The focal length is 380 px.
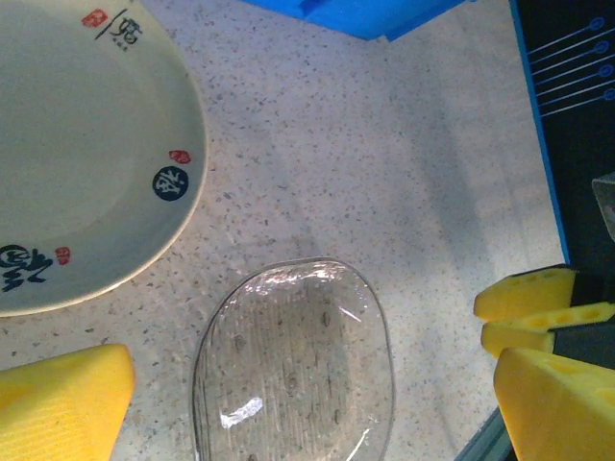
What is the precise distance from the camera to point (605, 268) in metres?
0.606

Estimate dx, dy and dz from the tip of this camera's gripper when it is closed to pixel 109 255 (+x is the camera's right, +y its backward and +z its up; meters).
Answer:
(-0.085, -0.063, 0.023)

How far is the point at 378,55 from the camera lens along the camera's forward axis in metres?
0.327

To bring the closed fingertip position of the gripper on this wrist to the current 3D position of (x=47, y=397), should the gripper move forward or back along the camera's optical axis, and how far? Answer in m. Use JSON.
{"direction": "back", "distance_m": 0.027}

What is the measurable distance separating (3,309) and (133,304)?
0.165 feet

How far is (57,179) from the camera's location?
156mm

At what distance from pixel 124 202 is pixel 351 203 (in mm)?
158

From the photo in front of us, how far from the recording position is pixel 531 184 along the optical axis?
0.545 m

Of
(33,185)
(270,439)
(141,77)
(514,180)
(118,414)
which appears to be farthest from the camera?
(514,180)

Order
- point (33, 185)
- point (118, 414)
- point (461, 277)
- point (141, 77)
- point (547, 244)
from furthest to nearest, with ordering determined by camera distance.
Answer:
1. point (547, 244)
2. point (461, 277)
3. point (141, 77)
4. point (33, 185)
5. point (118, 414)

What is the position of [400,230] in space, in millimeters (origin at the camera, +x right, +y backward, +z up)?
(77, -313, 0)

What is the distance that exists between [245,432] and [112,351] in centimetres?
13.7

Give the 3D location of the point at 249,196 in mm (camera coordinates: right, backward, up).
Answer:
(-34, -219, 20)

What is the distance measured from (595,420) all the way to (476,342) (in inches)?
13.49

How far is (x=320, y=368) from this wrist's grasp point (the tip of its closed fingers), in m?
0.153

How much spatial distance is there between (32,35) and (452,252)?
0.347m

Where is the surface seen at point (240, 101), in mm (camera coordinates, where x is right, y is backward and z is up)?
(-40, -224, 77)

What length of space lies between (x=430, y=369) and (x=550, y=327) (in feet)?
0.478

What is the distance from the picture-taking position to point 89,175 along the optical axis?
0.539 ft

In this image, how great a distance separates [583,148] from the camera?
23.77 inches

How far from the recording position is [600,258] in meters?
0.611

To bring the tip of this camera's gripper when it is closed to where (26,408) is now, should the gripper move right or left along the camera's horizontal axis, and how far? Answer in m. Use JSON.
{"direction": "left", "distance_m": 0.049}

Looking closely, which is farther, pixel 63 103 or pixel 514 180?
pixel 514 180

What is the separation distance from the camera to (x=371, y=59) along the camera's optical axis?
0.318 m

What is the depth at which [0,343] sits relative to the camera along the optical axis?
0.454 ft

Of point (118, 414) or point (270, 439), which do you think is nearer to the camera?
point (118, 414)

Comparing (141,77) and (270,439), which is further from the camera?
(270,439)
